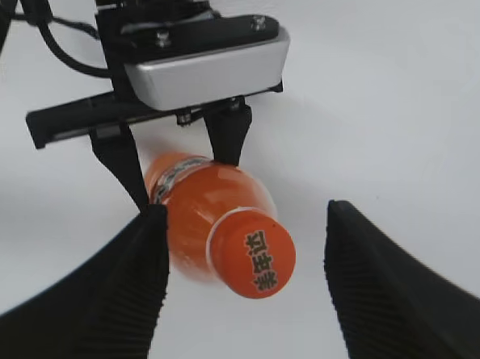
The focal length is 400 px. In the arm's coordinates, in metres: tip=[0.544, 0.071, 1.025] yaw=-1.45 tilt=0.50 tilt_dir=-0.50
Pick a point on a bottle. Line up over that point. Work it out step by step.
Bottle: at (225, 237)
Where the gripper would land: (219, 211)
Error right in the image ≈ -0.001 m
Error up in the image ≈ -0.008 m
Image right, in the arm's axes = (cos(yaw), sin(yaw)) = (cos(-1.45), sin(-1.45)) = (0.121, -0.993)
Image up, in the arm's axes = (-sin(yaw), cos(yaw)) = (0.993, 0.121)
Move = error right × image right + error up × image up = -0.001 × (0.121, -0.993) + (-0.008) × (0.993, 0.121) = (-0.008, 0.000) m
Target = tip + move = (0.544, 0.071) + (-0.008, 0.000) = (0.536, 0.071) m
Length of the move = √((-0.008)² + 0.000²) = 0.008 m
Already lined up (within 0.02 m)? 0.008 < 0.02, so yes
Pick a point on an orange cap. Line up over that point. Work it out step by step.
Orange cap: at (250, 250)
Where the gripper would land: (219, 211)
Error right in the image ≈ 0.008 m
Error up in the image ≈ -0.012 m
Image right, in the arm's axes = (cos(yaw), sin(yaw)) = (cos(-1.45), sin(-1.45)) = (0.121, -0.993)
Image up, in the arm's axes = (-sin(yaw), cos(yaw)) = (0.993, 0.121)
Move = error right × image right + error up × image up = 0.008 × (0.121, -0.993) + (-0.012) × (0.993, 0.121) = (-0.011, -0.009) m
Target = tip + move = (0.544, 0.071) + (-0.011, -0.009) = (0.533, 0.062) m
Length of the move = √((-0.011)² + (-0.009)²) = 0.014 m
Already lined up (within 0.02 m)? 0.014 < 0.02, so yes
